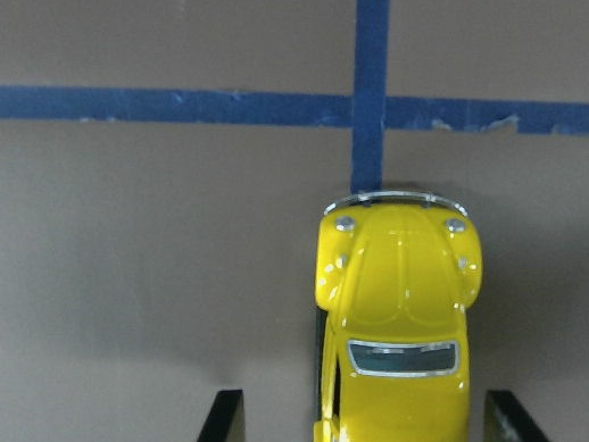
- depth from camera for the yellow beetle car at 401,325
Give it in millimetres.
- 142 millimeters
- depth from camera for point 450,165
Give it in millimetres.
- 164 millimeters
- depth from camera for point 26,215
Give it in millimetres.
- 168 millimeters
- depth from camera for point 406,375
Give it in millimetres.
- 137 millimeters
- depth from camera for point 354,424
Give it in millimetres.
- 138 millimeters
